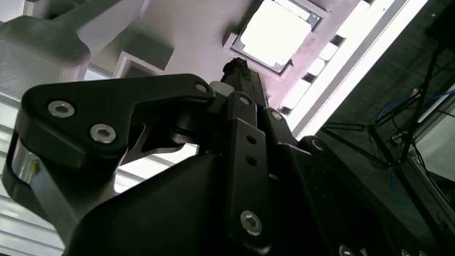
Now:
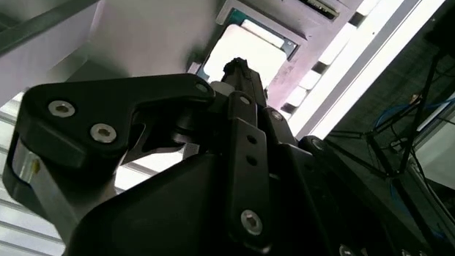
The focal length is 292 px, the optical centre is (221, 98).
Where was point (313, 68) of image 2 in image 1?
[331, 41]
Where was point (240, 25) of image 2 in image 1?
[273, 0]
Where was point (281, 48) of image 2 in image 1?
[307, 20]
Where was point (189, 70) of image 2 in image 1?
[226, 43]
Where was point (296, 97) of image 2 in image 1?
[316, 68]
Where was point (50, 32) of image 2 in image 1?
[127, 0]
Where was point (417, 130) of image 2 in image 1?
[418, 121]
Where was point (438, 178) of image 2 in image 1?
[438, 170]
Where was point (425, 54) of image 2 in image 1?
[425, 49]
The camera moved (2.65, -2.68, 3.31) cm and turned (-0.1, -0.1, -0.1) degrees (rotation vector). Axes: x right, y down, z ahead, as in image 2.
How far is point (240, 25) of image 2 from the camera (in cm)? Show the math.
Match in image 1: (273, 0)
Lens distortion: small
Without the rotation = (273, 0) rotated by (0.1, 0.1, 0.1) degrees = (274, -1)
Disparity in x = 274 − 240 = 34 px
Pixels from centre = 274 − 221 = 53 px
Depth = (focal length × move right − pixels from centre × move ahead) / disparity = (292 × 2.65 − 53 × 3.31) / 34 = (773.8 − 175.43) / 34 = 598.37 / 34 = 17.6 cm
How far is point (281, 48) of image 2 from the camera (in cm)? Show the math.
Match in image 1: (307, 20)
Lens distortion: small
Without the rotation = (307, 20) rotated by (0.1, 0.1, 0.1) degrees = (308, 20)
Disparity in y = 20 − 48 = -28 px
Pixels from centre = 20 − 98 = -78 px
Depth = (focal length × move down − pixels from centre × move ahead) / disparity = (292 × (-2.68) − (-78) × 3.31) / (-28) = (-782.56 − (-258.18)) / (-28) = -524.38 / (-28) = 18.7 cm
